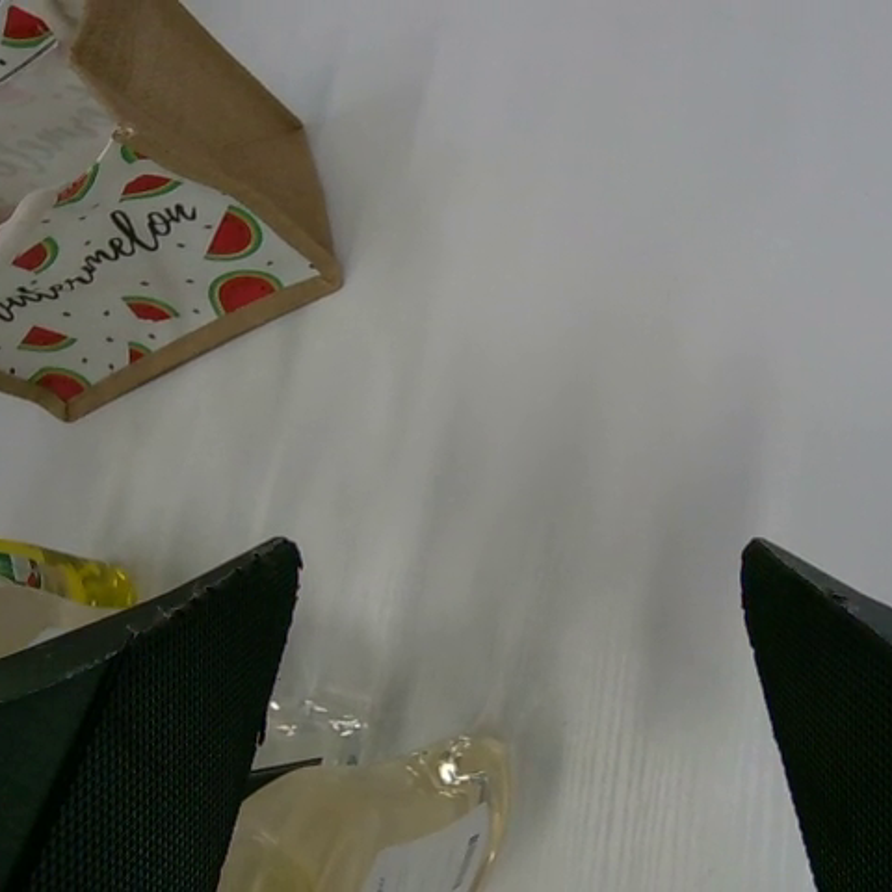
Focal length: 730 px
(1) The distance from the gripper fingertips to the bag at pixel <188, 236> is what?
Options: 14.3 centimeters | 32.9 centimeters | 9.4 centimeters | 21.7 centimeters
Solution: 32.9 centimeters
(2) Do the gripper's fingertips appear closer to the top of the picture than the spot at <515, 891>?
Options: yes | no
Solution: yes
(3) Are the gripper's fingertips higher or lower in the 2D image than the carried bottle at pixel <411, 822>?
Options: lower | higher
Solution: higher
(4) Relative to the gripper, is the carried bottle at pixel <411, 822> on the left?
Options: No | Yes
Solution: Yes
